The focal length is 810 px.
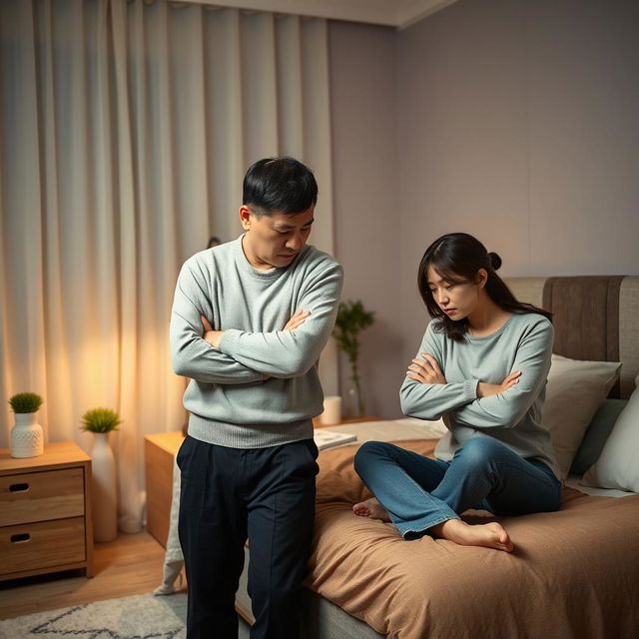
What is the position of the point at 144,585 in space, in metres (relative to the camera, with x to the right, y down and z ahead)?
(-0.67, 1.02, 3.11)

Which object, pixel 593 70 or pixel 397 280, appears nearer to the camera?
pixel 593 70

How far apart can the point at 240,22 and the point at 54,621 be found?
9.19ft

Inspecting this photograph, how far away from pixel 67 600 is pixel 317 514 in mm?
1287

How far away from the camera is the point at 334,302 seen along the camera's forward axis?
2055 mm

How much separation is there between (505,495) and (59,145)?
2.56m

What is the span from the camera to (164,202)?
12.4 ft

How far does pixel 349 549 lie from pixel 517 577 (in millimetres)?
408

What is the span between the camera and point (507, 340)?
7.29ft

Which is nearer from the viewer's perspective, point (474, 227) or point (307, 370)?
point (307, 370)

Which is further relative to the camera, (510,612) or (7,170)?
(7,170)

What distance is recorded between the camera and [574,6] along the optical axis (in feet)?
10.4

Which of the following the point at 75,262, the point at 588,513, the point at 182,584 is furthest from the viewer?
the point at 75,262

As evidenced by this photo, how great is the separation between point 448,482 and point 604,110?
174 cm

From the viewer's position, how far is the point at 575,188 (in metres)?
3.19

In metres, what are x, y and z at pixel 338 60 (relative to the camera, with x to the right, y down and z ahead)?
(0.10, -1.34, 4.19)

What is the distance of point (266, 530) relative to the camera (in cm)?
196

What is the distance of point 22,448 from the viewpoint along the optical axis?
3.26 meters

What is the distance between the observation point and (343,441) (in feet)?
9.85

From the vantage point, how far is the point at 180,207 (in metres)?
3.87

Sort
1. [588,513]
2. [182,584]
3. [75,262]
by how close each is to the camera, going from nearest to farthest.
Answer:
[588,513], [182,584], [75,262]

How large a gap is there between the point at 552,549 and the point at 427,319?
7.60 feet

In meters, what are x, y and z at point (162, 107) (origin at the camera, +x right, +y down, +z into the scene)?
(-0.73, -0.98, 3.75)
